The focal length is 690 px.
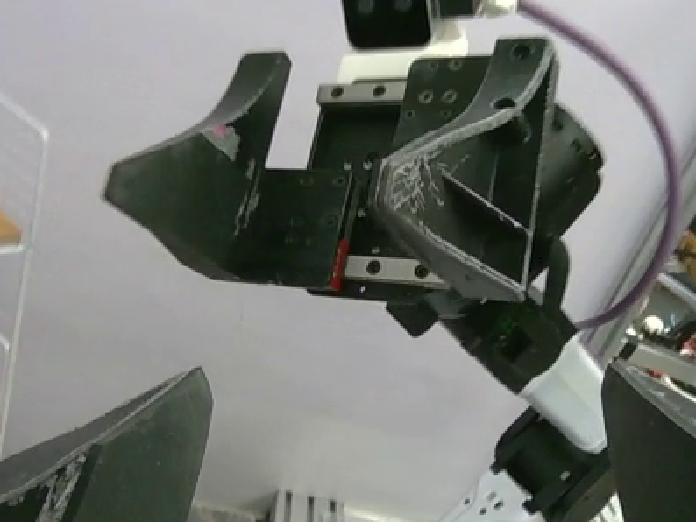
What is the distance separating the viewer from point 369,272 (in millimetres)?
271

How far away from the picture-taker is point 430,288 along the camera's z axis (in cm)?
26.4

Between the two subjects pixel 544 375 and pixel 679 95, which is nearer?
pixel 544 375

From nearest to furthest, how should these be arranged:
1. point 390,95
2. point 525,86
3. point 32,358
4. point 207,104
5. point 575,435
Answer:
point 525,86 → point 390,95 → point 575,435 → point 207,104 → point 32,358

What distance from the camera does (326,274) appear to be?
0.884ft

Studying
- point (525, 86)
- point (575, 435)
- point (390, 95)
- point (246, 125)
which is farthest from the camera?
point (575, 435)

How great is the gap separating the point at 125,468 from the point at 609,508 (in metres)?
1.11

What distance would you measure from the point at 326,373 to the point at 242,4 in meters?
0.41

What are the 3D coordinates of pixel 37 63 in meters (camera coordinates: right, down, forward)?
(-0.282, -0.179, 0.661)

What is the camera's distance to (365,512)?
0.91 metres

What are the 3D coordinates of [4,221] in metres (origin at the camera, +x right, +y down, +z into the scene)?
(-0.218, -0.025, 0.460)

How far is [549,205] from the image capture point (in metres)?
0.34

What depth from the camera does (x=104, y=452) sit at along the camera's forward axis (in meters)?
0.10

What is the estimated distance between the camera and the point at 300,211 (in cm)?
28.6

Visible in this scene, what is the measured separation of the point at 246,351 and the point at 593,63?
48.7 centimetres

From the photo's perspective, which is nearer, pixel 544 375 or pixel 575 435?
pixel 544 375

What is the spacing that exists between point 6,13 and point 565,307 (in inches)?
25.05

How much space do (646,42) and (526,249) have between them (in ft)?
1.76

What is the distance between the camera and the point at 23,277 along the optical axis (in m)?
0.47

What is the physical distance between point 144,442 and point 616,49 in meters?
0.67

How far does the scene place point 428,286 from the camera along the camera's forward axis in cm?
26.3

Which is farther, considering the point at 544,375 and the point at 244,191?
the point at 544,375

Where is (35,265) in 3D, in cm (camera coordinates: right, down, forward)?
(-32.4, 0.6, 74.7)
